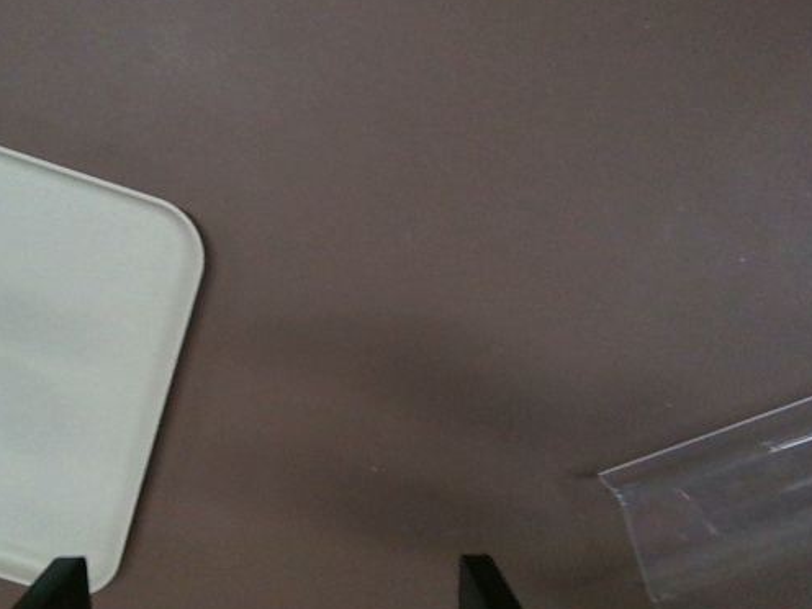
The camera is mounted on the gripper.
### Sideways distance, fingertips to the tray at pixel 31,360 in cm?
16.8 centimeters left

### State the up/down offset of the tray from the gripper's pointing line in the end effector's frame. In cm, please.
1.3 centimeters up

### How far ahead of the fingertips is the tray, measured along the gripper's pointing direction in cm?
approximately 23.8 centimeters

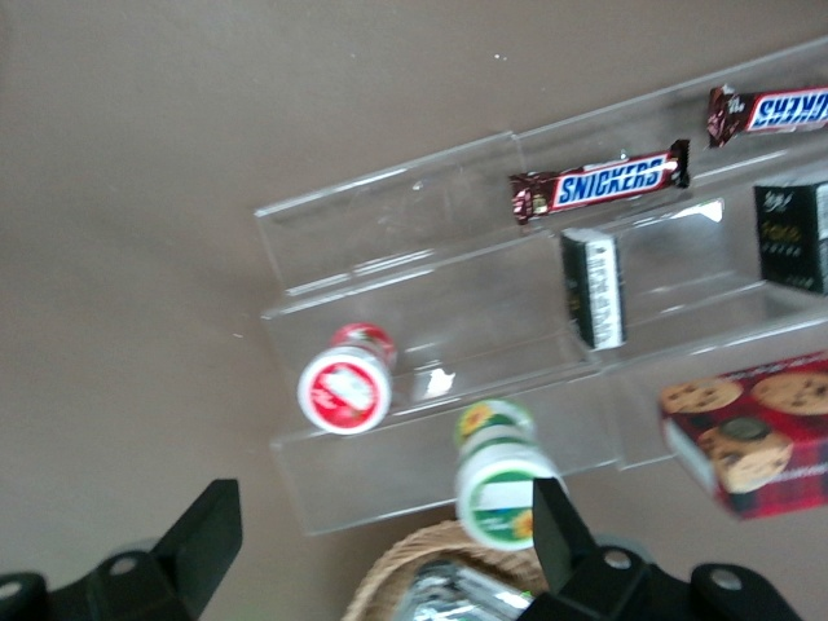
### Sideways distance, fingertips to the green gum at pixel 497,476 in cm?
4.9 centimeters right

### How far ahead of the fingertips is the green gum at pixel 497,476, measured along the gripper's pointing direction in cm?
approximately 9.3 centimeters

